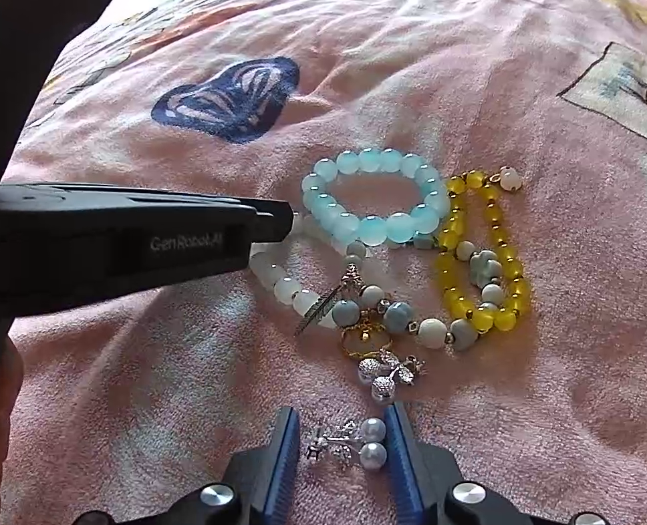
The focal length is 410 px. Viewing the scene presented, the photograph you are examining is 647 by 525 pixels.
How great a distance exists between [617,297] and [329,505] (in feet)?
0.396

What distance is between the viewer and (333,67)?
0.269m

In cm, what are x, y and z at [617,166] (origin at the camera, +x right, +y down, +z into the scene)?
(13.7, -5.0, 15.4)

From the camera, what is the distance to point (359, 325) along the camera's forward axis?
14.2cm

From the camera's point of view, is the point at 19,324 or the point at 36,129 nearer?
the point at 19,324

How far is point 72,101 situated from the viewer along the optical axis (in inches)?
15.09

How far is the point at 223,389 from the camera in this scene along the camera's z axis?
132 mm

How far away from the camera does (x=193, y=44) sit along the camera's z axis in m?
0.377

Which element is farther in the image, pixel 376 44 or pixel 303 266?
pixel 376 44

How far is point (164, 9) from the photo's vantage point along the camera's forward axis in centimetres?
62.1

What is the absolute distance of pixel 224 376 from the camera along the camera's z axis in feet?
0.444

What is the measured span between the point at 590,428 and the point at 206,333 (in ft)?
0.451

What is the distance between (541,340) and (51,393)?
191mm

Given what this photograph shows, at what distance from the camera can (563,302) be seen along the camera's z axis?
12.7 cm

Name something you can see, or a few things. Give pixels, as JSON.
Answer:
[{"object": "aqua bead bracelet", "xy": [373, 230]}]

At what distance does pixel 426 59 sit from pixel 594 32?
201 mm

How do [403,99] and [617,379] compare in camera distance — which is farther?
[403,99]

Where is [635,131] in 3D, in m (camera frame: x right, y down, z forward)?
(0.169, -0.079, 0.171)
